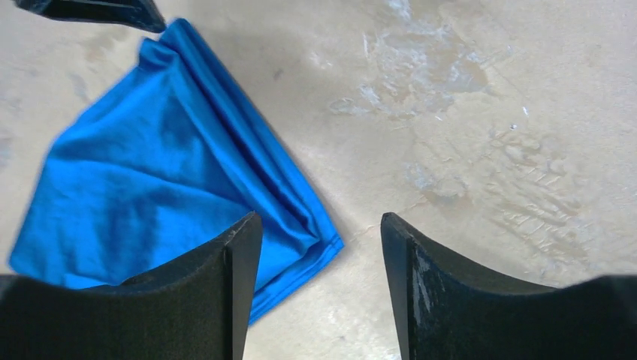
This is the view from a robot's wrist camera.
Along the tool axis, the cloth near (169, 160) sits beyond the tool tip by 11.2 centimeters.
Relative to the jaws, the side-to-side position of the cloth near (169, 160) is 13.4 centimeters left.
